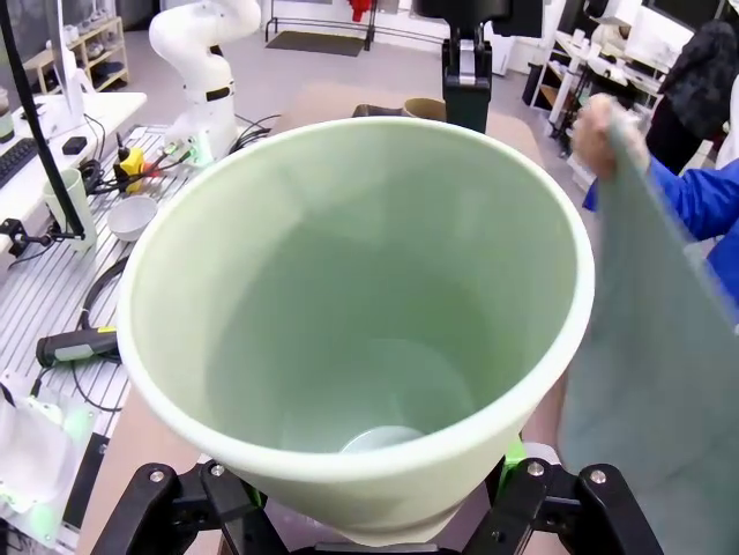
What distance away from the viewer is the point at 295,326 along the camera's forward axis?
13.9 centimetres

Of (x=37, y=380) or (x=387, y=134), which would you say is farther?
(x=37, y=380)

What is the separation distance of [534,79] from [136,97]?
321.0 cm

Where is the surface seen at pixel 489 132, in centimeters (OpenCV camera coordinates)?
(27.4, -36.7, 92.7)

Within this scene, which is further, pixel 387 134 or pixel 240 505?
pixel 387 134

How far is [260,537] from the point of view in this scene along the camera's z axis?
7.5 centimetres

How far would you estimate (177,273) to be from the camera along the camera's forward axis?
0.093 meters

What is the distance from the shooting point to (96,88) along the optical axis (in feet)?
8.124

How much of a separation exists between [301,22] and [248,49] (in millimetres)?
647

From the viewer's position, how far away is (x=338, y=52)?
3.447 m

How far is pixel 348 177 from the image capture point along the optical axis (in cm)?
11.9

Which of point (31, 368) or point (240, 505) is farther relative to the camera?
point (31, 368)

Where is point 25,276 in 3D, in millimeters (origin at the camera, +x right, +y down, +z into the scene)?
(-730, -21, 663)

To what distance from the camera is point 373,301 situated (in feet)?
0.474

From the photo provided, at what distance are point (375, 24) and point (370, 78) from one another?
0.974 metres

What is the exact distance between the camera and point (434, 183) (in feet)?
0.371

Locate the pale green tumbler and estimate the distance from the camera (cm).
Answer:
(348, 301), 14.3 cm

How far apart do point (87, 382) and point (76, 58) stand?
9.854ft
